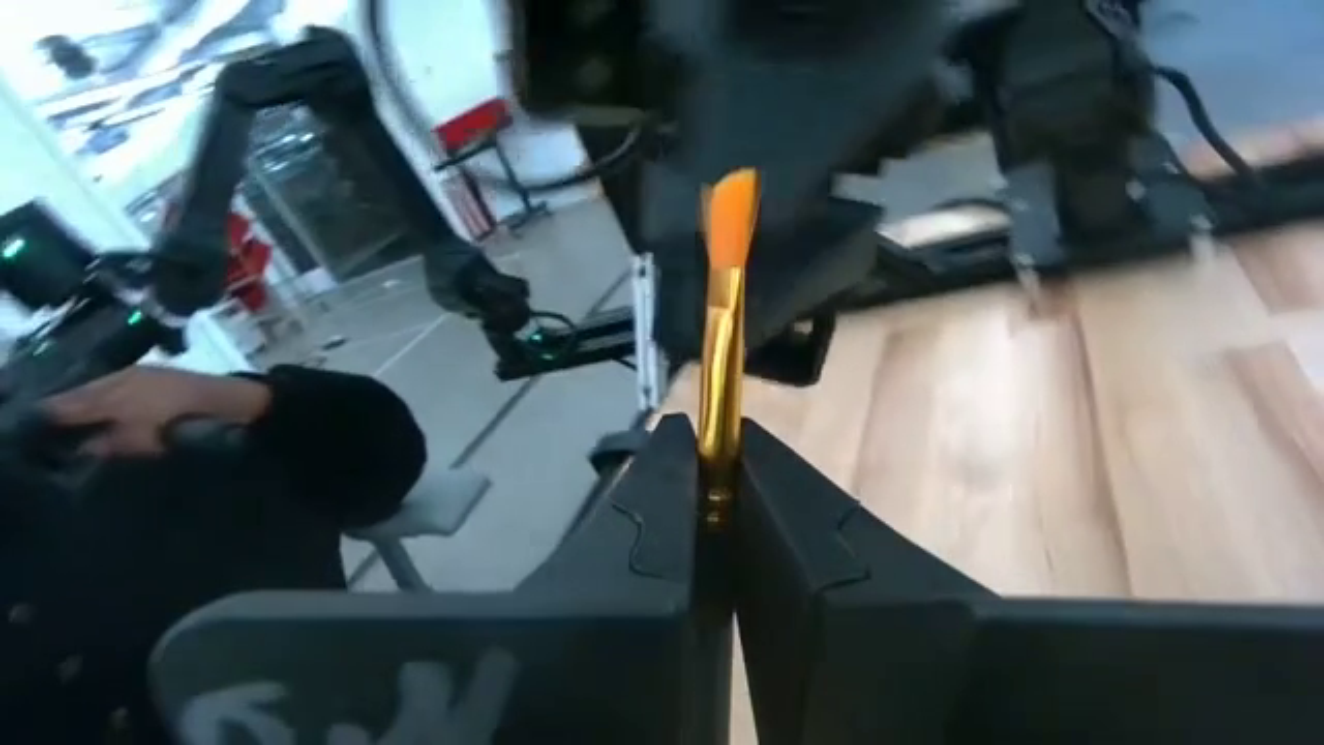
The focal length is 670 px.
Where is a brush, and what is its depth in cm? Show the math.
Location: (733, 197)
Edges: (724, 522), (730, 175)
Size in pixels = √((730 − 724)² + (522 − 175)²) = 347 px
Actual size ≈ 5.1 cm
Depth = focal length × actual size / size in pixels = 670 × 5.1 / 347 = 9.8 cm
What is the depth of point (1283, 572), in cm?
26.9
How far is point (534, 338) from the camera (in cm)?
79.2
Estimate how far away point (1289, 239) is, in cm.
43.3
